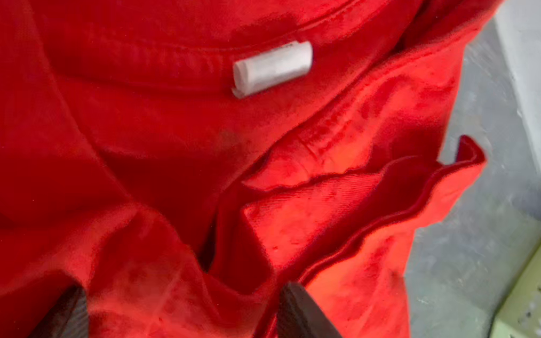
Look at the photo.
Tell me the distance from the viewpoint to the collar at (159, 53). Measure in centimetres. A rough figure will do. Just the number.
9

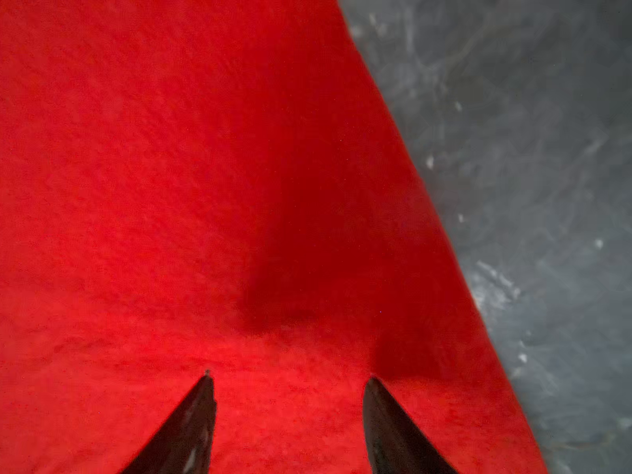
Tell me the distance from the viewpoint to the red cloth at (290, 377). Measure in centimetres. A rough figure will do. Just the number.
11

